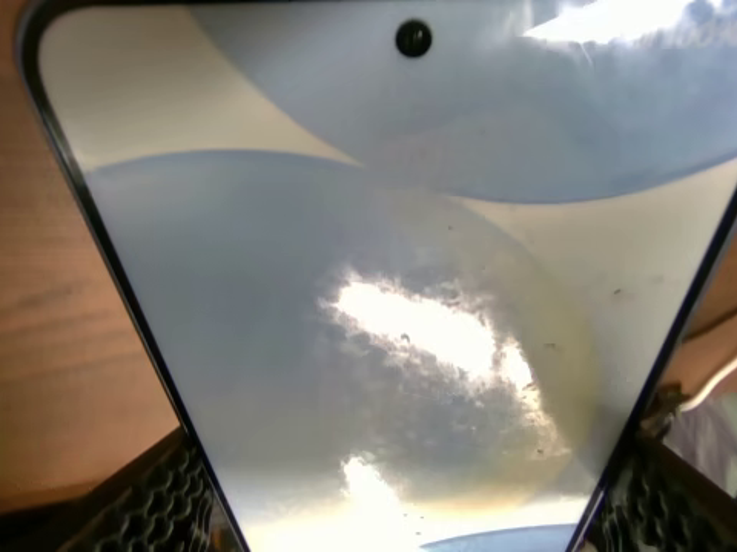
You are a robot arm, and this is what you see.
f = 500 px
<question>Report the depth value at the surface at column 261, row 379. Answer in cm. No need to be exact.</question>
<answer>That's 8 cm.</answer>
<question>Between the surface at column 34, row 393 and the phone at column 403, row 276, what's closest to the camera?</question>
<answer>The phone at column 403, row 276, by the look of it.</answer>
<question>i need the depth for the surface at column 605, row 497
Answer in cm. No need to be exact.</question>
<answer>9 cm.</answer>
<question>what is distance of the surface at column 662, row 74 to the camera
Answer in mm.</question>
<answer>Depth: 51 mm.</answer>
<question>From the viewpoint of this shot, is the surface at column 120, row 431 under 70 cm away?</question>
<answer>Yes.</answer>
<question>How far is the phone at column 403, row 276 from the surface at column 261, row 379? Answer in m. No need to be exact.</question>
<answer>Straight line: 0.03 m.</answer>
